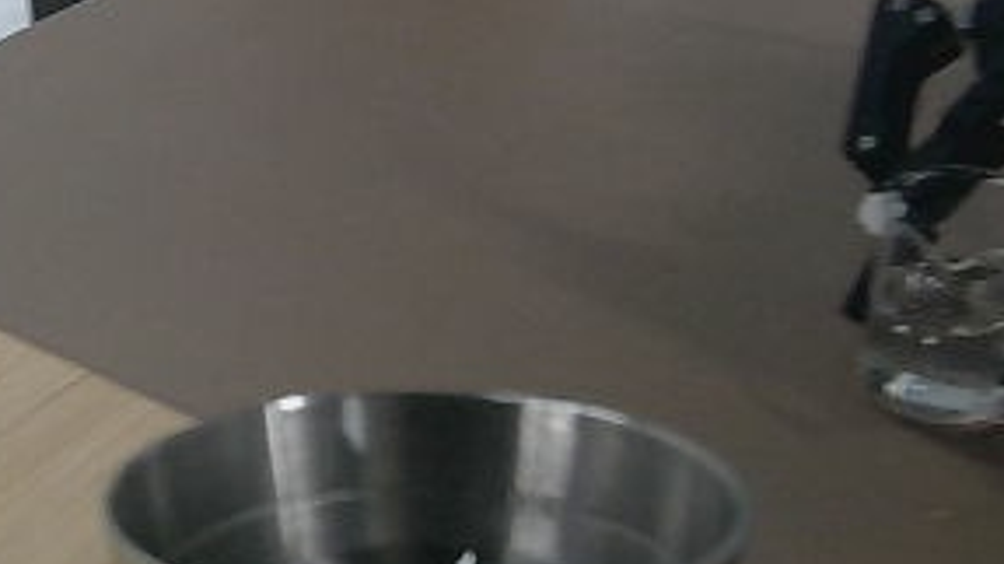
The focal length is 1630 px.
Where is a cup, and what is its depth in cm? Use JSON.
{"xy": [928, 225], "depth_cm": 46.8}
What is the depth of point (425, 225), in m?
0.589
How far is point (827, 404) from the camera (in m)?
0.483
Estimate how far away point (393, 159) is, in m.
0.633
